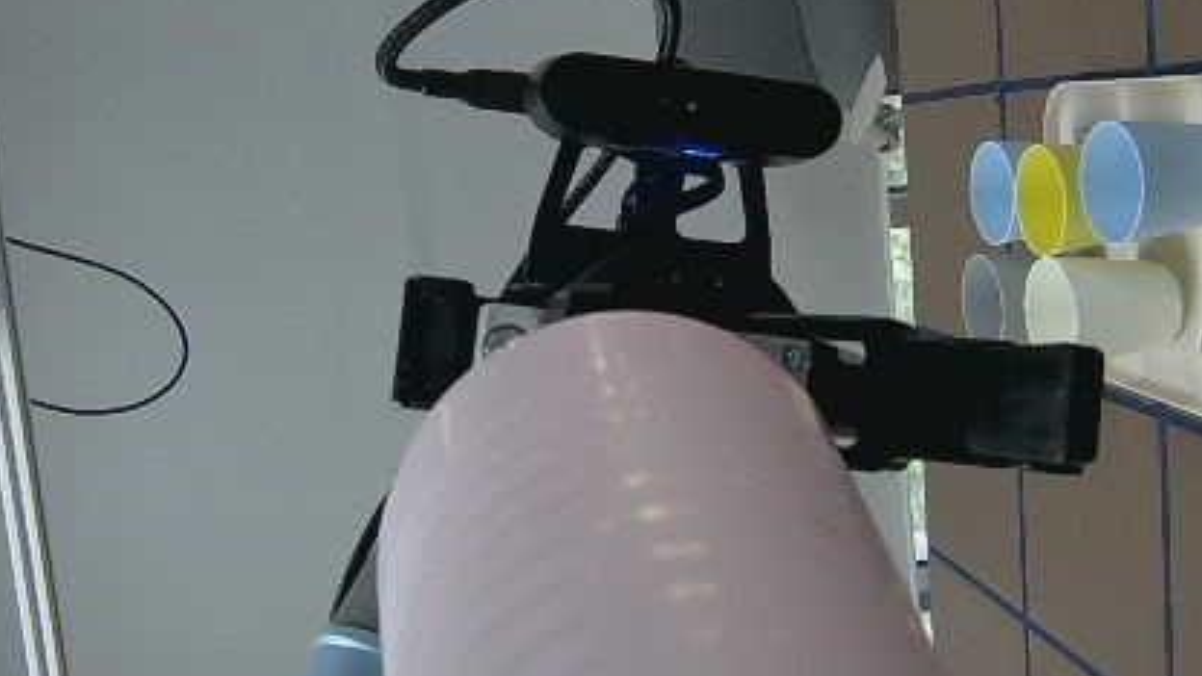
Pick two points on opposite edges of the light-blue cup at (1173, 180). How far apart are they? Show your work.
Actual span ≈ 6.3 cm
Edges: (1173, 125), (1173, 232)
Span in pixels = 232 − 125 = 107 px
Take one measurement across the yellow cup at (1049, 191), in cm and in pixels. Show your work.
Actual span ≈ 7.3 cm
Edges: (1040, 147), (1063, 251)
Span in pixels = √((1063 − 1040)² + (251 − 147)²) = 107 px
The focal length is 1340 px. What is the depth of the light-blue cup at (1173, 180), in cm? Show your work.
Distance from the camera = focal length × actual span / span in pixels = 1340 × 6.3 / 107 = 78.9 cm
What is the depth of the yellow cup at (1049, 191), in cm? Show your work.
Distance from the camera = focal length × actual span / span in pixels = 1340 × 7.3 / 107 = 91.4 cm
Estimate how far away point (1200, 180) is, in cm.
79.0
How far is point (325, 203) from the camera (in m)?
2.114
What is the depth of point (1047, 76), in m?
1.061
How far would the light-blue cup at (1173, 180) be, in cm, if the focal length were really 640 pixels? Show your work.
Distance from the camera = focal length × actual span / span in pixels = 640 × 6.3 / 107 = 37.7 cm
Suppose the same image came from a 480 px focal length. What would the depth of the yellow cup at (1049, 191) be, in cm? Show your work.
Distance from the camera = focal length × actual span / span in pixels = 480 × 7.3 / 107 = 32.7 cm
